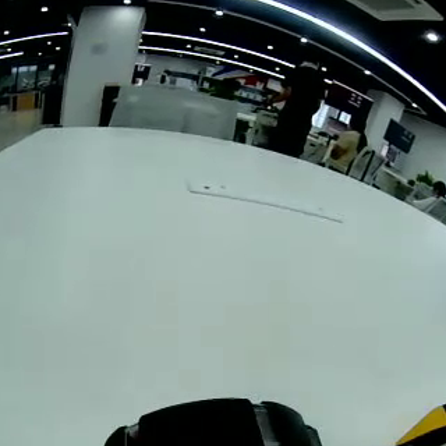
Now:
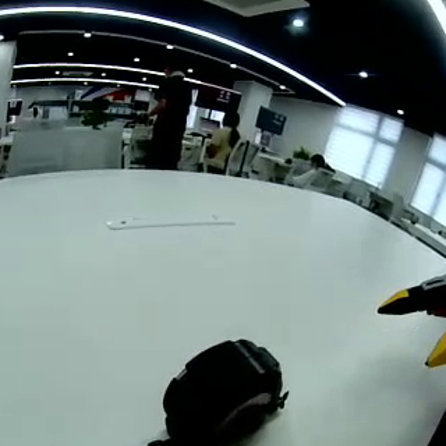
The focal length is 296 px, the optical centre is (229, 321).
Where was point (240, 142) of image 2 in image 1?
[365, 150]
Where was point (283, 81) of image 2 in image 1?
[415, 98]
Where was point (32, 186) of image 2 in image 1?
[127, 136]
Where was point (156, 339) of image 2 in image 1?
[175, 337]
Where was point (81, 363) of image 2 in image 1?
[61, 339]
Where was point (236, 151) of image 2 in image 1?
[360, 158]
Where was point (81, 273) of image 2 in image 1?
[126, 230]
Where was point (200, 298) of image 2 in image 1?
[262, 298]
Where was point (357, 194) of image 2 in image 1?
out of view
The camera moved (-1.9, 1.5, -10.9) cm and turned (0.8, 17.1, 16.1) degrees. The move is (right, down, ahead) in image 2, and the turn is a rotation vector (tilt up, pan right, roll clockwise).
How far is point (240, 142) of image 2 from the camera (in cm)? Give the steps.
In image 1: (365, 150)
Lens distortion: too large to triangulate
Depth by eye ≈ 313.7 cm
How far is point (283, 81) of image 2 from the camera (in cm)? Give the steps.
In image 1: (415, 98)
Lens distortion: too large to triangulate
Depth by eye ≈ 474.6 cm
